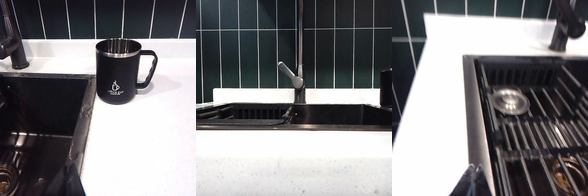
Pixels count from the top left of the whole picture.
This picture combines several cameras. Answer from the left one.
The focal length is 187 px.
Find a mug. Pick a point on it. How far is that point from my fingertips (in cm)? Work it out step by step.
Where the fingertips would meet: at (70, 171), depth ≈ 9.6 cm
Mug: at (118, 72), depth ≈ 33.6 cm
Forward = object depth - fingertip depth = 33.6 - 9.6 = 24.0 cm
Right of the fingertips ≈ 6.3 cm
Down from the fingertips ≈ -8.4 cm
Total distance = √(forward² + right² + down²) = √(24.0² + 6.3² + (-8.4)²) = 26.2 cm
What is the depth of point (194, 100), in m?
0.38
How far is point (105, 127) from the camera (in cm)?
33.1
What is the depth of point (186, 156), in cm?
27.4
